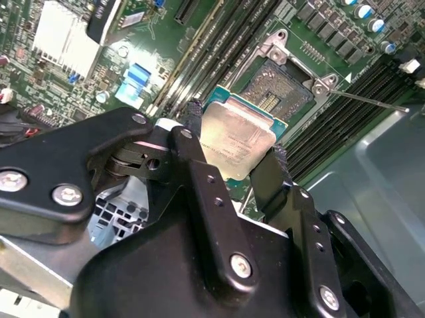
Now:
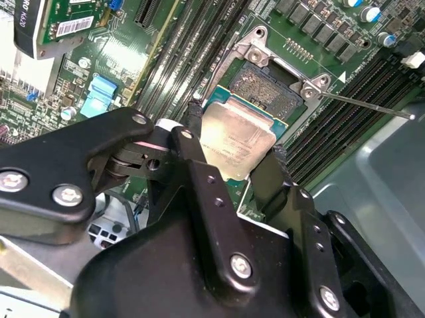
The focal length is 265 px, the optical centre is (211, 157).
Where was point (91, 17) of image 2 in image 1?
[143, 13]
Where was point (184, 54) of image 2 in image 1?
[214, 50]
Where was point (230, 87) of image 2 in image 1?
[251, 81]
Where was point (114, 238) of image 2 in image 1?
[128, 217]
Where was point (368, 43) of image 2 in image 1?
[372, 49]
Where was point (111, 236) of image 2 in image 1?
[125, 215]
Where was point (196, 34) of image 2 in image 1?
[226, 32]
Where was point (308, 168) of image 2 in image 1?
[312, 157]
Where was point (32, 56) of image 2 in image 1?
[98, 43]
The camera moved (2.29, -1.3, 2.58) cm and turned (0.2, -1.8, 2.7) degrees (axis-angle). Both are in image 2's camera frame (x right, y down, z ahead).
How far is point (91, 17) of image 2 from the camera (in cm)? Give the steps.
Same point in image 1: (143, 13)
Lens distortion: small
With the camera's turn undone = (143, 13) rotated by (-0.2, 1.8, -2.7) degrees = (145, 18)
Shift in x = 145 - 91 = 54 px
Pixels from centre = 145 - 211 = -66 px
Depth = (focal length * move right - pixels from centre * move ahead) / shift = (265 * 2.29 - (-66) * 2.58) / 54 = (606.85 - (-170.28)) / 54 = 777.13 / 54 = 14.4 cm
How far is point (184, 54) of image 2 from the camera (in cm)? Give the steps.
Same point in image 1: (214, 50)
Lens distortion: small
With the camera's turn undone = (214, 50) rotated by (-0.2, 1.8, -2.7) degrees = (217, 51)
Shift in x = 217 - 184 = 33 px
Pixels from centre = 217 - 211 = 6 px
Depth = (focal length * move right - pixels from centre * move ahead) / shift = (265 * 2.29 - 6 * 2.58) / 33 = (606.85 - 15.48) / 33 = 591.37 / 33 = 17.9 cm
